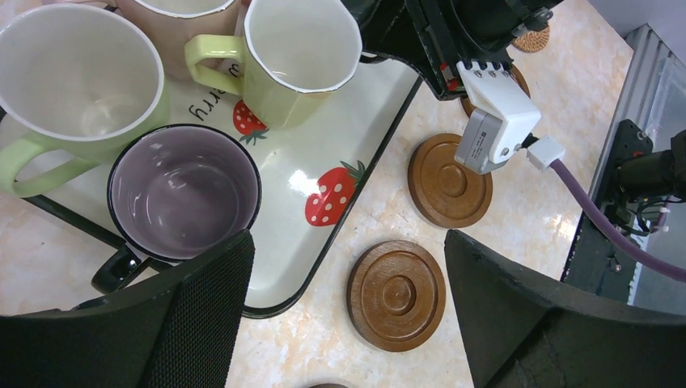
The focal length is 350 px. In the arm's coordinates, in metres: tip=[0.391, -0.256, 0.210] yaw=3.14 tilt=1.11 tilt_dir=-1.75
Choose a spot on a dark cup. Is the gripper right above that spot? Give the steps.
Dark cup: pixel (184, 186)
Where the gripper would land: (281, 256)
Gap right in the picture ≈ -0.085 m
Gap up in the picture ≈ 0.056 m
Picture right, in the arm's axes = (cos(yaw), sin(yaw)) = (cos(3.14), sin(3.14)) = (-1.000, 0.002)
Picture up, in the arm's axes = (-sin(yaw), cos(yaw)) = (-0.002, -1.000)
Move = gap right × picture right + gap up × picture up = -0.085 × (-1.000, 0.002) + 0.056 × (-0.002, -1.000) = (0.085, -0.056) m
Target = tip + move = (0.391, -0.256) + (0.085, -0.056) = (0.476, -0.312) m
Length of the move = √(0.085² + (-0.056)²) = 0.102 m
Lined up (within 0.02 m)? 0.102 ≥ 0.02, so no
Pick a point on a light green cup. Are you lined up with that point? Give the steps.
Light green cup: pixel (82, 74)
Where the gripper would land: (281, 256)
Gap right in the picture ≈ -0.155 m
Gap up in the picture ≈ 0.123 m
Picture right, in the arm's axes = (cos(yaw), sin(yaw)) = (cos(3.14), sin(3.14)) = (-1.000, 0.002)
Picture up, in the arm's axes = (-sin(yaw), cos(yaw)) = (-0.002, -1.000)
Move = gap right × picture right + gap up × picture up = -0.155 × (-1.000, 0.002) + 0.123 × (-0.002, -1.000) = (0.155, -0.123) m
Target = tip + move = (0.391, -0.256) + (0.155, -0.123) = (0.546, -0.379) m
Length of the move = √(0.155² + (-0.123)²) = 0.198 m
Lined up (within 0.02 m)? 0.198 ≥ 0.02, so no
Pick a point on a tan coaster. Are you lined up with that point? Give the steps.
Tan coaster: pixel (396, 283)
Where the gripper would land: (281, 256)
Gap right in the picture ≈ 0.118 m
Gap up in the picture ≈ -0.026 m
Picture right, in the arm's axes = (cos(yaw), sin(yaw)) = (cos(3.14), sin(3.14)) = (-1.000, 0.002)
Picture up, in the arm's axes = (-sin(yaw), cos(yaw)) = (-0.002, -1.000)
Move = gap right × picture right + gap up × picture up = 0.118 × (-1.000, 0.002) + (-0.026) × (-0.002, -1.000) = (-0.118, 0.026) m
Target = tip + move = (0.391, -0.256) + (-0.118, 0.026) = (0.273, -0.230) m
Length of the move = √((-0.118)² + 0.026²) = 0.121 m
Lined up (within 0.02 m)? 0.121 ≥ 0.02, so no
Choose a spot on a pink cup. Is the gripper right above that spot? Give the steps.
Pink cup: pixel (172, 20)
Where the gripper would land: (281, 256)
Gap right in the picture ≈ -0.089 m
Gap up in the picture ≈ 0.135 m
Picture right, in the arm's axes = (cos(yaw), sin(yaw)) = (cos(3.14), sin(3.14)) = (-1.000, 0.002)
Picture up, in the arm's axes = (-sin(yaw), cos(yaw)) = (-0.002, -1.000)
Move = gap right × picture right + gap up × picture up = -0.089 × (-1.000, 0.002) + 0.135 × (-0.002, -1.000) = (0.089, -0.135) m
Target = tip + move = (0.391, -0.256) + (0.089, -0.135) = (0.480, -0.391) m
Length of the move = √(0.089² + (-0.135)²) = 0.162 m
Lined up (within 0.02 m)? 0.162 ≥ 0.02, so no
